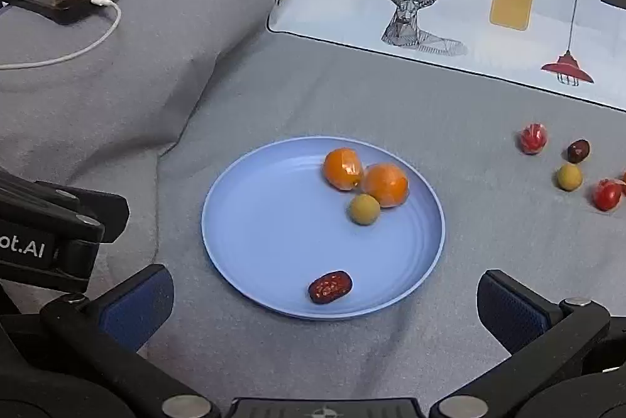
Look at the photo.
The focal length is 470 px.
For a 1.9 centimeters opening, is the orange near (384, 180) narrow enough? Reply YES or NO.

NO

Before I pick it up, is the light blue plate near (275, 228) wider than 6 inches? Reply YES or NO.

YES

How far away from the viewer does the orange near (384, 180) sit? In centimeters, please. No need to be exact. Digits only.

41

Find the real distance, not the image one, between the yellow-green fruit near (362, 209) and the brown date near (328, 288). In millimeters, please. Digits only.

85

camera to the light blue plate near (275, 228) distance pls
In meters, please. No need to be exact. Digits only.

0.40

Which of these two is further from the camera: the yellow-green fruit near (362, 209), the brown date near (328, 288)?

yellow-green fruit

